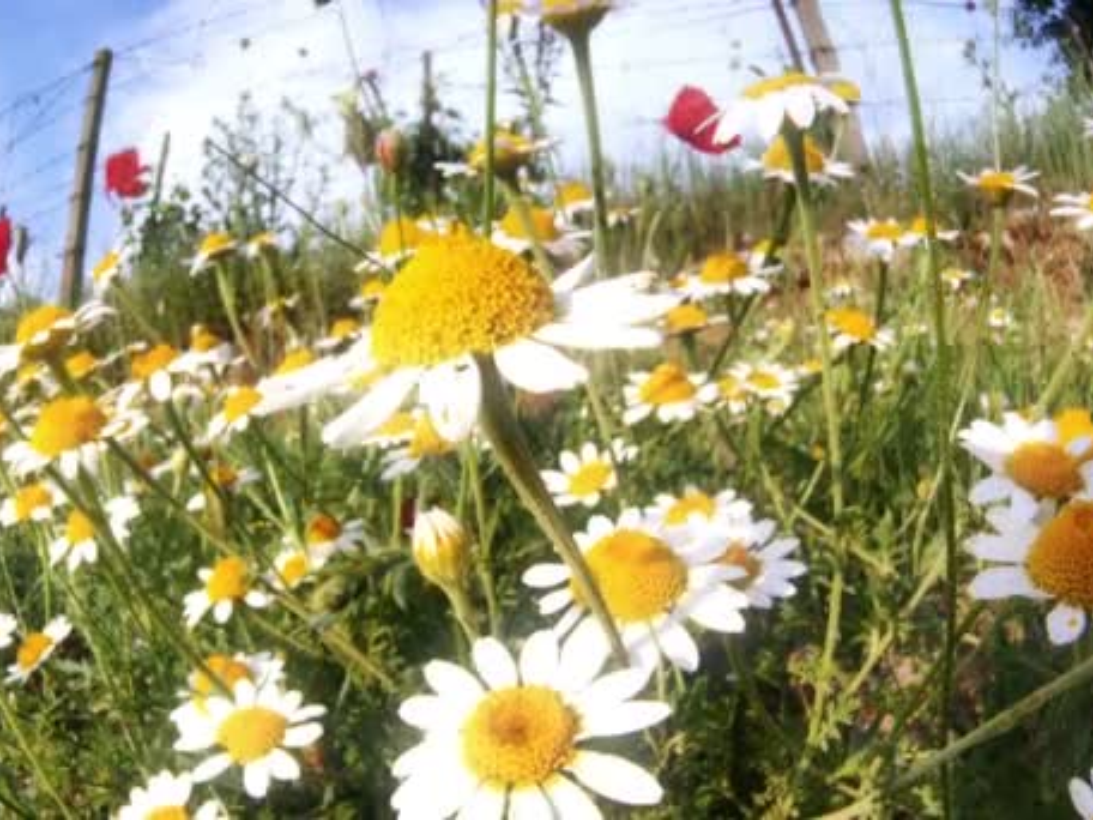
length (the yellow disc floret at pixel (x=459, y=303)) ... 0.6 inches
